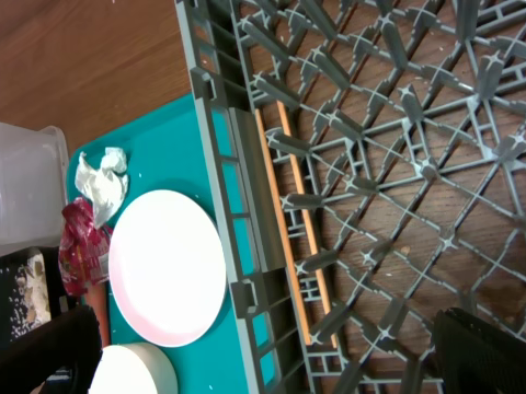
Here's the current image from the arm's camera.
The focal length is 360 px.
What's the fingertip-to-target distance if the target is the white tissue at pixel (101, 185) (cm)? Answer: 43.4cm
